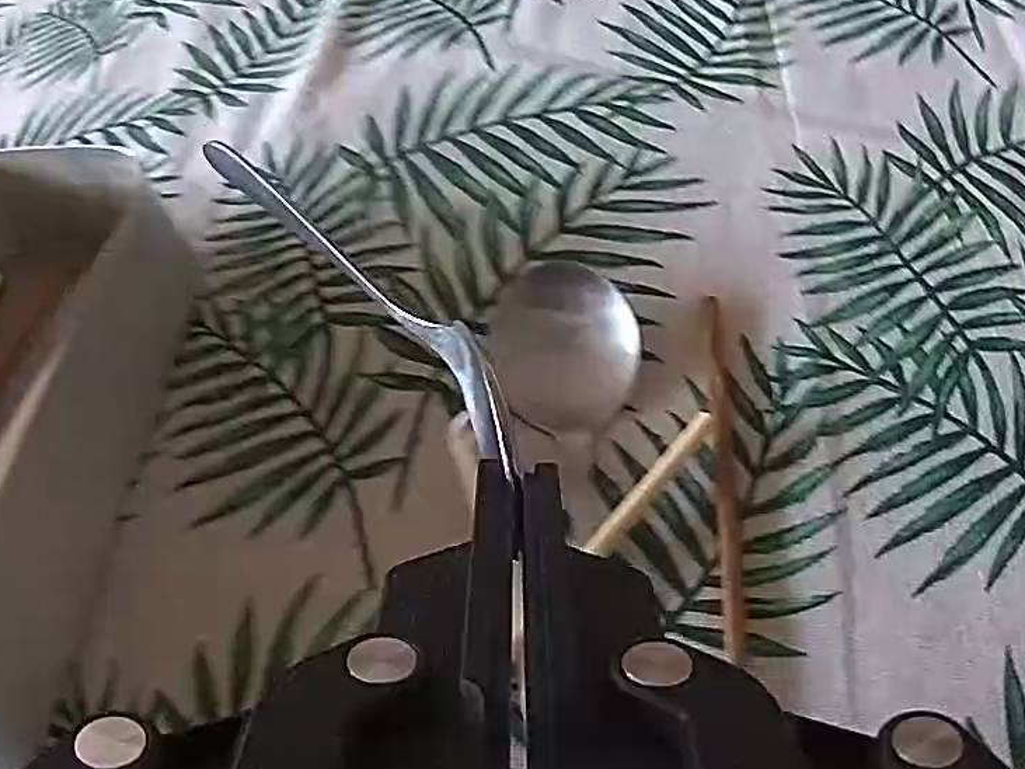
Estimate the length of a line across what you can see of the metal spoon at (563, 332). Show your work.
Real size ≈ 4.9 cm
Endpoints: (563, 263), (563, 432)
Size in the image = 432 − 263 = 169 px
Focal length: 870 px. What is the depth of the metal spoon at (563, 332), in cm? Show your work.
Depth = focal length × real size ÷ size in the image = 870 × 4.9 ÷ 169 = 25.2 cm
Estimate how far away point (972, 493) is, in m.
0.210
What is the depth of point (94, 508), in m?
0.231
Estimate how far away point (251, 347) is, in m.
0.276
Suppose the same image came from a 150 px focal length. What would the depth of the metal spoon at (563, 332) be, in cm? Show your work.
Depth = focal length × real size ÷ size in the image = 150 × 4.9 ÷ 169 = 4.3 cm
